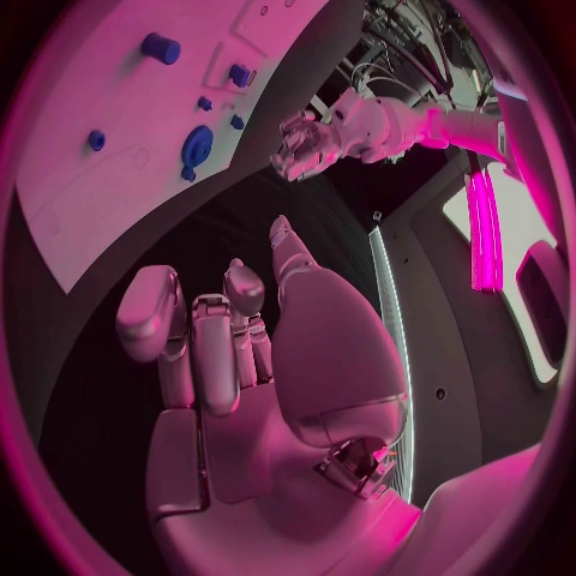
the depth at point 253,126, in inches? 12.5 in
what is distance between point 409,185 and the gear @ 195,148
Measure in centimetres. 345.4 cm
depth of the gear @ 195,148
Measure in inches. 7.4 in
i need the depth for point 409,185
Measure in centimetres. 221.2 cm
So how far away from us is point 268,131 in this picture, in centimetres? 40.3 cm
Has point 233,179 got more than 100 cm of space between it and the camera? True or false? false
